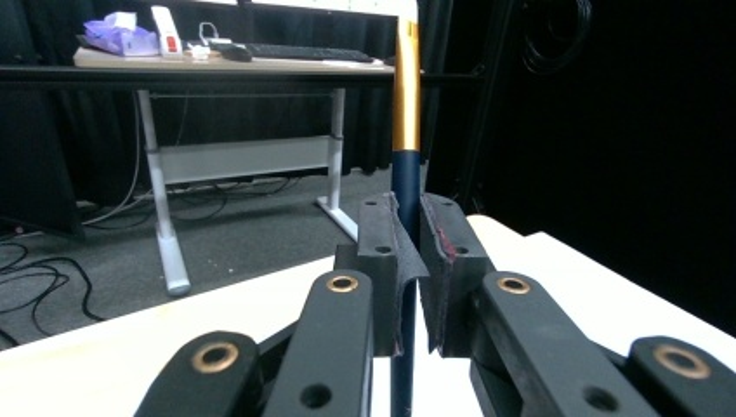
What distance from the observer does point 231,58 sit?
3.619ft

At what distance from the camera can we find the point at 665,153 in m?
0.981

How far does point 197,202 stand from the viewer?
189.0 cm

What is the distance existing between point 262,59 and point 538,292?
1.261m

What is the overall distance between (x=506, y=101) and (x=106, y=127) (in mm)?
1638

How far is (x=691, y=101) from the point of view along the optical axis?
0.926 m

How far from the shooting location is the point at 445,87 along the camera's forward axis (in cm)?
128.3

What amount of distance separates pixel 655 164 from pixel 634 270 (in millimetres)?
310

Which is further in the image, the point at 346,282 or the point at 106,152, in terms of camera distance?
the point at 106,152

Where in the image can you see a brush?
(403, 122)

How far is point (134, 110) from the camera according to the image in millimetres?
1611

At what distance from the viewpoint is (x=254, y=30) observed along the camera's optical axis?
1532 millimetres

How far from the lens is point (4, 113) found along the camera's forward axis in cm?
115.3

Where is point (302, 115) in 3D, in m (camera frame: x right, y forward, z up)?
(-0.323, 1.843, 0.458)

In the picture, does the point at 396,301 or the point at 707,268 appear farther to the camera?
the point at 707,268

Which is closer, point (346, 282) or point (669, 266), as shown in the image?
point (346, 282)

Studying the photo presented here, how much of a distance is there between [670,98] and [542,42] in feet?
1.493

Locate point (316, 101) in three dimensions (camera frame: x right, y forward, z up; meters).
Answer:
(-0.256, 1.854, 0.529)
